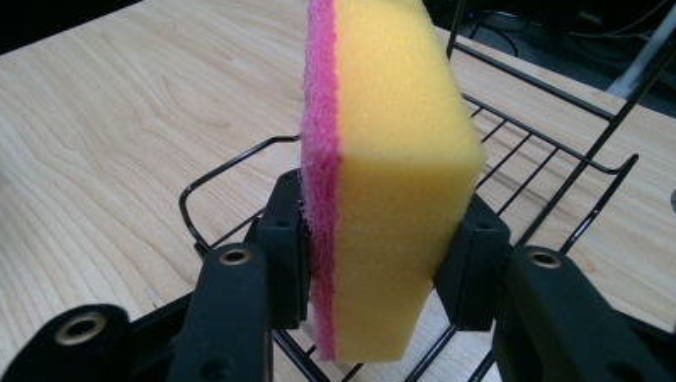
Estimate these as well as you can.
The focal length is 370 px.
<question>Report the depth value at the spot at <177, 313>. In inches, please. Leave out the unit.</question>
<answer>2.7</answer>
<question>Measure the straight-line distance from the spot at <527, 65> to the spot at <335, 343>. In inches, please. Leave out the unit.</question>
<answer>12.9</answer>
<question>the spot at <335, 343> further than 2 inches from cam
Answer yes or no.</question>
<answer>Yes.</answer>
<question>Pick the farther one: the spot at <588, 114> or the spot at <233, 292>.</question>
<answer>spot at <588, 114></answer>
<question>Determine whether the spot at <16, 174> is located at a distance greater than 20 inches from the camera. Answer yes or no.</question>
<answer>No.</answer>
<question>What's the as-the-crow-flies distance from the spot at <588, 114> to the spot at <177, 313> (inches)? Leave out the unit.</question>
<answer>13.0</answer>
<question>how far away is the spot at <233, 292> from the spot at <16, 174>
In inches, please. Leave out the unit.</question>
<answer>11.6</answer>
